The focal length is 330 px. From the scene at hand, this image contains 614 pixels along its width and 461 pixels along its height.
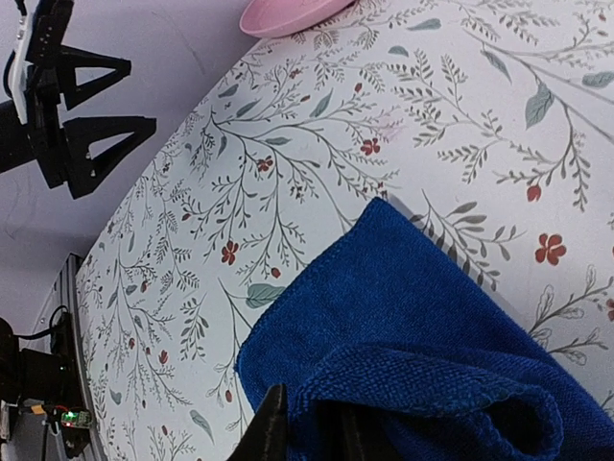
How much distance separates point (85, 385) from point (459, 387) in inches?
15.33

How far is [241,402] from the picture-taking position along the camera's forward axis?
7.16 inches

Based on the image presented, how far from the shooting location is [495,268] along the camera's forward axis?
0.14 metres

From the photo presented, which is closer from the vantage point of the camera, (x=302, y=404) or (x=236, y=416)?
(x=302, y=404)

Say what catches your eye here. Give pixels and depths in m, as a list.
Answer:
- blue towel [413, 318]: 0.147 m

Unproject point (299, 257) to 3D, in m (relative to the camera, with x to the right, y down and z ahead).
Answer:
(-0.006, 0.018, 0.203)

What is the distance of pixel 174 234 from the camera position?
28.9cm

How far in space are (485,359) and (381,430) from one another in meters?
0.07

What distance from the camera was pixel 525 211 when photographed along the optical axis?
0.461 feet

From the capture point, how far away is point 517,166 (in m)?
0.15

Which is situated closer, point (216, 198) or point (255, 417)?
point (255, 417)

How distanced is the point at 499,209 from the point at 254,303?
15.7 centimetres

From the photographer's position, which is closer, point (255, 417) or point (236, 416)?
point (255, 417)

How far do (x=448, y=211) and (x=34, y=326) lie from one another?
70.1 centimetres

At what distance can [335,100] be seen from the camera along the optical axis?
0.25 m

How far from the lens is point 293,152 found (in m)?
0.25

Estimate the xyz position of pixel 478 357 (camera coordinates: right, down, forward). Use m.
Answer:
(0.068, 0.052, 0.113)

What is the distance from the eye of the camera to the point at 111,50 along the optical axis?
13.12 inches
